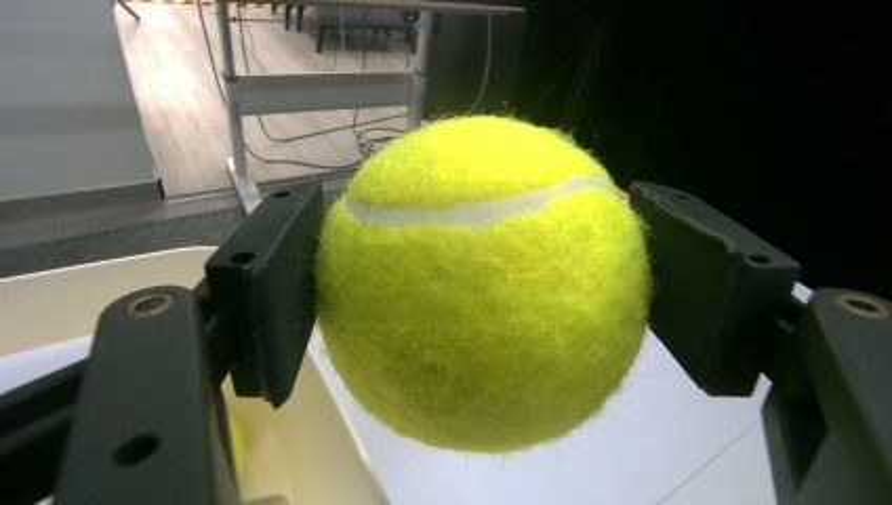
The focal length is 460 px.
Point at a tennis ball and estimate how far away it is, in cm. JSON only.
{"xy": [484, 270], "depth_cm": 5.8}
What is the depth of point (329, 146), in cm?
218.7
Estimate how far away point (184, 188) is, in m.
1.69
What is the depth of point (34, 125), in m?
1.24
